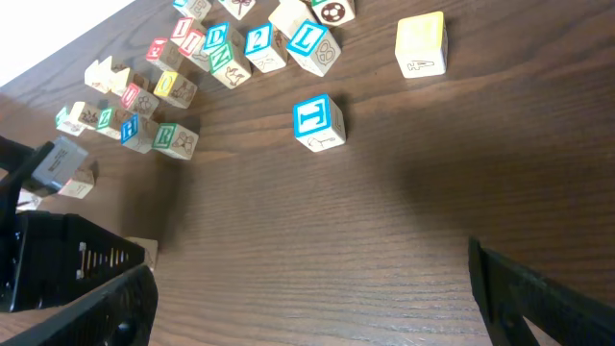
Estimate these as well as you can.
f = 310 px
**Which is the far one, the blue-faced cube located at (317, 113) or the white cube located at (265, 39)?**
The white cube is farther.

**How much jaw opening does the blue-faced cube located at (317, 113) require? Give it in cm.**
Maybe 3.9cm.

